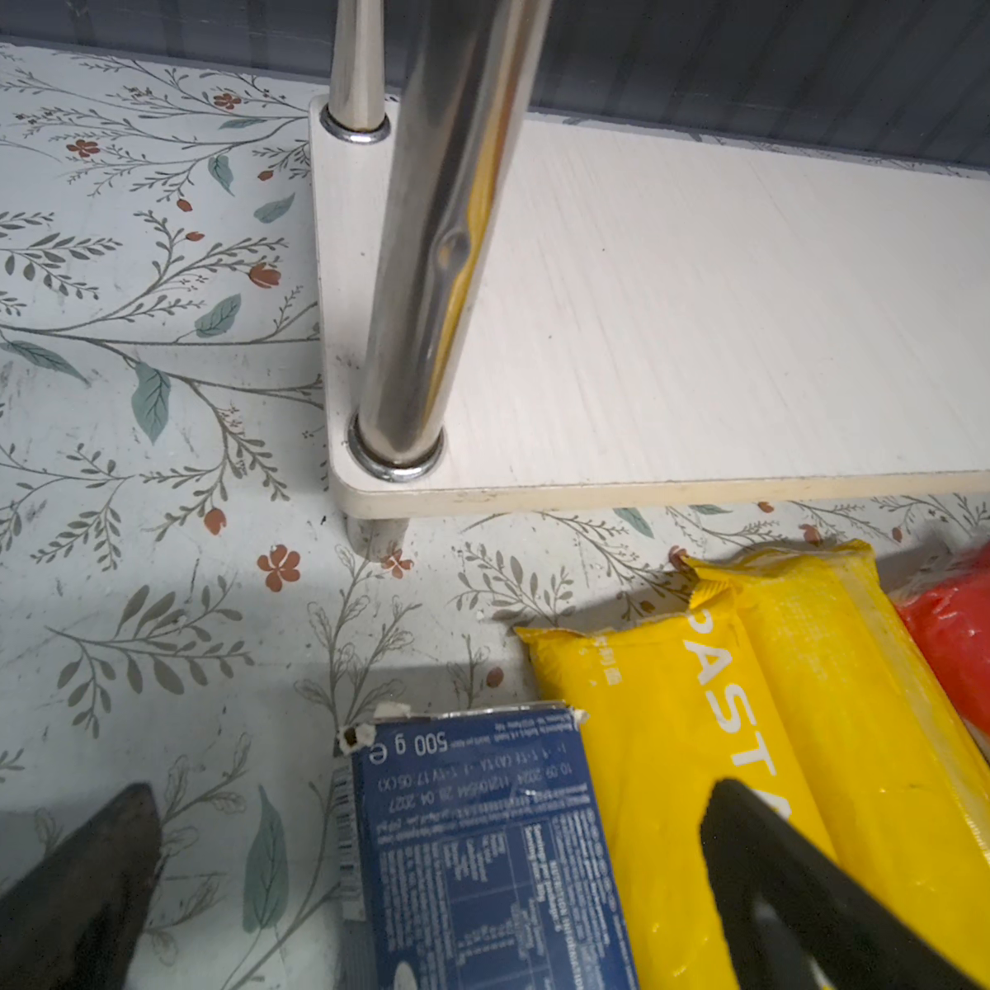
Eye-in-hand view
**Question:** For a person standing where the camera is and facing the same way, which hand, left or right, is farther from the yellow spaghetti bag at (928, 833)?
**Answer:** left

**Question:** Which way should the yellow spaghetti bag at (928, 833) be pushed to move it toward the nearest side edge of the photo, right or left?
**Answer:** right

